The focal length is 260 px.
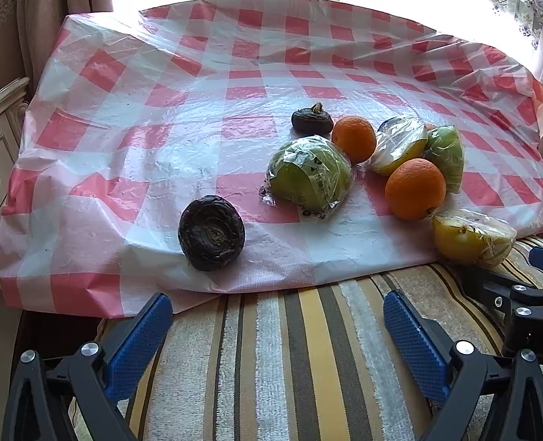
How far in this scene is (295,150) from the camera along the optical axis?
16.1 cm

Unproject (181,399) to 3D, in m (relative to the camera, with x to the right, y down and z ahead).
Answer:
(-0.039, 0.077, 0.086)

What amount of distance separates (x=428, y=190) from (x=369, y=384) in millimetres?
123

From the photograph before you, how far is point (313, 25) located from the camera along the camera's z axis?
485 millimetres

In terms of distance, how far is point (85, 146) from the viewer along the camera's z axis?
21.8cm

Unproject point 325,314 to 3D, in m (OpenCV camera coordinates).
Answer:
(0.025, 0.045, 0.116)

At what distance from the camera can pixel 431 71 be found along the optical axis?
477 mm

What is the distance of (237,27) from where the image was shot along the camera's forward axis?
45.4 centimetres

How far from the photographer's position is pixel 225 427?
75 millimetres

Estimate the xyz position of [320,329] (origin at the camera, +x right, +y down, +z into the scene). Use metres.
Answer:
(0.022, 0.050, 0.108)

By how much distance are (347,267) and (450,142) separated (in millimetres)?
133

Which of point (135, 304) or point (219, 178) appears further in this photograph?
point (219, 178)

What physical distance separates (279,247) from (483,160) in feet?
0.98

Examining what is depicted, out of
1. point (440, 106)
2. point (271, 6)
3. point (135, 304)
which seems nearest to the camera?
point (135, 304)

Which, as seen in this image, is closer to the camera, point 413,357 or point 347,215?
point 413,357

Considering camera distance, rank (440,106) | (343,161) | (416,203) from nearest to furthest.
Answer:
(416,203) < (343,161) < (440,106)

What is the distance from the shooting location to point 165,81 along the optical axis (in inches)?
12.87

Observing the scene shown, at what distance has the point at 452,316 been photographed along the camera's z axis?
100mm

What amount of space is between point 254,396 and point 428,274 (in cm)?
11.8

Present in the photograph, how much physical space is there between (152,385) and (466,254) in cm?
17.6

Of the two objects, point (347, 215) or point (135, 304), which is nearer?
point (135, 304)

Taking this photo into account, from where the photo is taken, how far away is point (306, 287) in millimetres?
135

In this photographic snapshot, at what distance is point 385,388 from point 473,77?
680 mm
